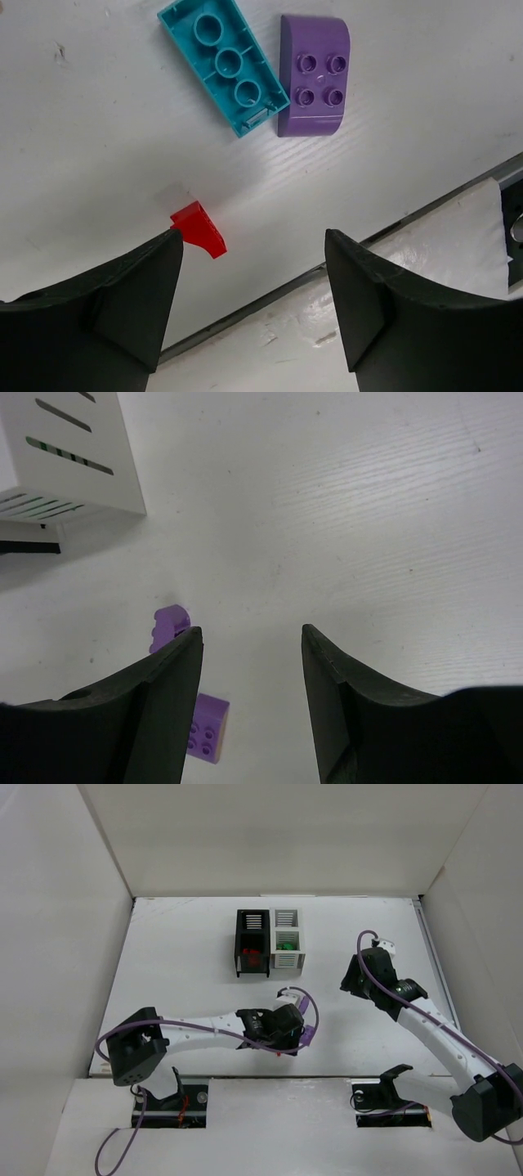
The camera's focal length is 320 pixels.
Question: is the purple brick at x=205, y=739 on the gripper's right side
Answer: no

